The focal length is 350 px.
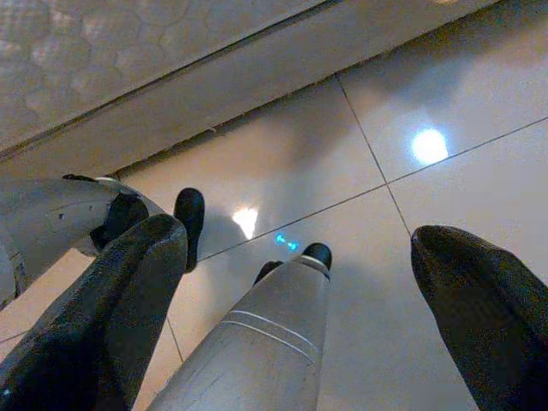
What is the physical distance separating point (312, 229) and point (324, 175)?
11.4 cm

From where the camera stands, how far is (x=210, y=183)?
0.75 meters

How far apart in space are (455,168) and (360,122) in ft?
0.70

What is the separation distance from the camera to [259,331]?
189 mm

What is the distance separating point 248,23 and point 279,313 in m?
0.39

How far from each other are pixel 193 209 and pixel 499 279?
67.9 cm

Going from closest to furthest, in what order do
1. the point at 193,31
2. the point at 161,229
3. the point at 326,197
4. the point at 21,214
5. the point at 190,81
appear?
the point at 161,229 < the point at 21,214 < the point at 193,31 < the point at 190,81 < the point at 326,197

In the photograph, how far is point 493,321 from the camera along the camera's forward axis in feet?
0.22

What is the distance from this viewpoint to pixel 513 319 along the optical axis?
0.06 m

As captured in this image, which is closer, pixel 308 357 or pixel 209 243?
pixel 308 357

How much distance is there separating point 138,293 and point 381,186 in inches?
27.49

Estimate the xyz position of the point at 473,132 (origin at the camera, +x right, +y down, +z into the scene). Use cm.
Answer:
(41.3, -15.1, 71.6)

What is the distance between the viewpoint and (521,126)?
27.90 inches

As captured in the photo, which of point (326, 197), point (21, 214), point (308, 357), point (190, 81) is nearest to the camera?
point (308, 357)

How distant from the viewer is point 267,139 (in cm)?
74.5

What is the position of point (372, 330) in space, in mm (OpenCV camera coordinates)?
(198, 251, 701)

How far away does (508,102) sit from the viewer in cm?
71.6

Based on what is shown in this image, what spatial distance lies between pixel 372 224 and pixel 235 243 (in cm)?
28.9

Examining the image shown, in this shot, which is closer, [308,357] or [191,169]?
[308,357]

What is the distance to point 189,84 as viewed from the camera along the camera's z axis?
1.766 ft

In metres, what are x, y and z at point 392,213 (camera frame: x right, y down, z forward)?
(0.244, 0.017, 0.715)

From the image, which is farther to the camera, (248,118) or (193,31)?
(248,118)

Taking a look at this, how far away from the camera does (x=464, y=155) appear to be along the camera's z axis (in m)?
0.71
